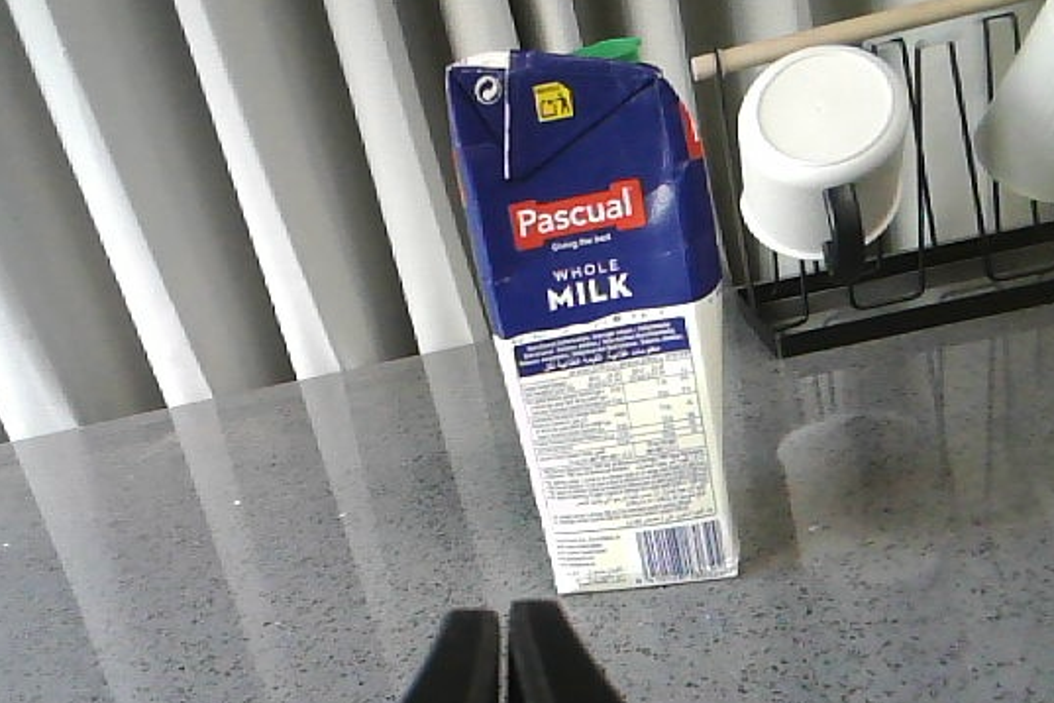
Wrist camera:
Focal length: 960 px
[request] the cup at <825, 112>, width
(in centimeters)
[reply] That'd be about 8.7 centimeters.
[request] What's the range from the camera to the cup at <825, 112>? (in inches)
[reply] I'd estimate 20.6 inches.
